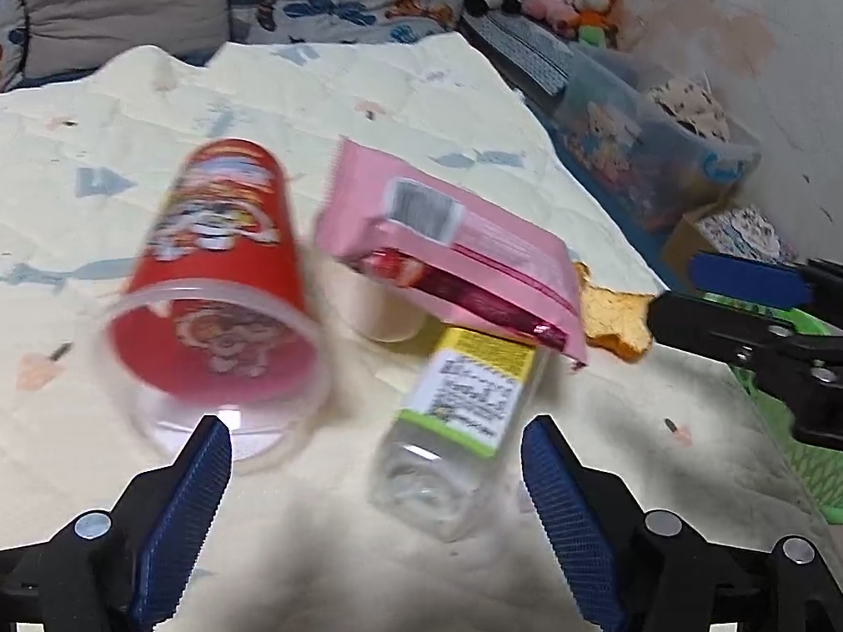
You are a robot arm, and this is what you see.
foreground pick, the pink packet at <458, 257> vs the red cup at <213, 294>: The red cup
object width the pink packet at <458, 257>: 5.0 centimetres
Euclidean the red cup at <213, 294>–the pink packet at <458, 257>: 9.4 centimetres
